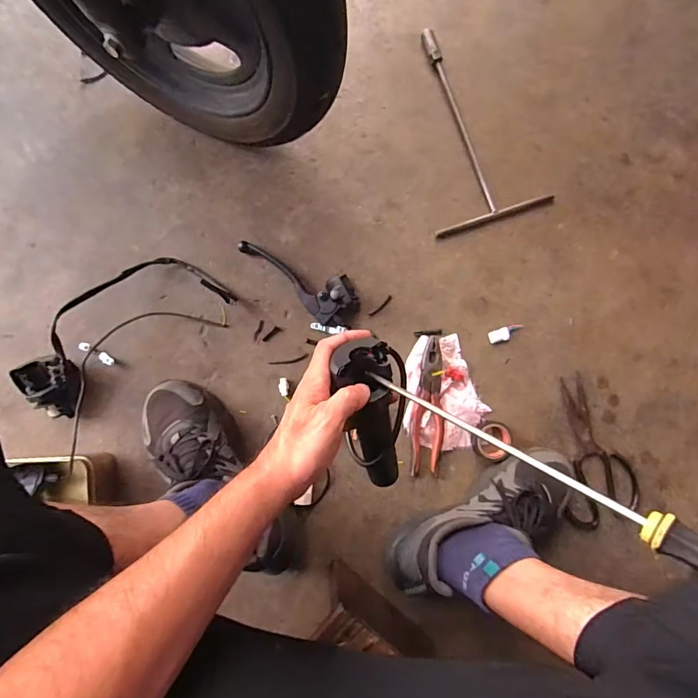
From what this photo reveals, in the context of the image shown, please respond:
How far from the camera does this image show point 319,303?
0.597m

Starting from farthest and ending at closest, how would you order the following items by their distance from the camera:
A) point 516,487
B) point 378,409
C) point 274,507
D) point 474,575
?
point 516,487 > point 474,575 > point 378,409 > point 274,507

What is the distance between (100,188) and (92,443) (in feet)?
1.184

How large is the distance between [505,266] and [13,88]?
29.88 inches

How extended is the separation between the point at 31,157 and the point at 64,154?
1.68 inches

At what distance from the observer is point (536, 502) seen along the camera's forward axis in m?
0.515

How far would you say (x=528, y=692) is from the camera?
29.6 cm

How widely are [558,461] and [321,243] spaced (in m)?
0.458

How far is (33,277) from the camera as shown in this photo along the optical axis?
610mm

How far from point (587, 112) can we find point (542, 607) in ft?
2.340

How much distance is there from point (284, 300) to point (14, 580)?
42.2cm

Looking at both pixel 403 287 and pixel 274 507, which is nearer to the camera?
pixel 274 507

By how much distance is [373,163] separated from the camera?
644 millimetres

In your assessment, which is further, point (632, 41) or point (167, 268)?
point (632, 41)

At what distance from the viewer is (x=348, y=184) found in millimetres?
636

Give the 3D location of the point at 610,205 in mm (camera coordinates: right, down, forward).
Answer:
(420, -228, 670)

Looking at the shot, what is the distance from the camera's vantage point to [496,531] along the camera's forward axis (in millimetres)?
478

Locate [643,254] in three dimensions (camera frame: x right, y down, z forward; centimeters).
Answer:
(46.9, -14.9, 66.4)

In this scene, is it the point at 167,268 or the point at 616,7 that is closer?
the point at 167,268

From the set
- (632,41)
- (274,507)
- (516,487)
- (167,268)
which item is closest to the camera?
(274,507)

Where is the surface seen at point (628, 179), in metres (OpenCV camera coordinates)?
(0.453, -0.273, 0.678)

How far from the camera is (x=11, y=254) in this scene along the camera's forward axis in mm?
608

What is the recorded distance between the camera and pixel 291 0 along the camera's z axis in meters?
0.376
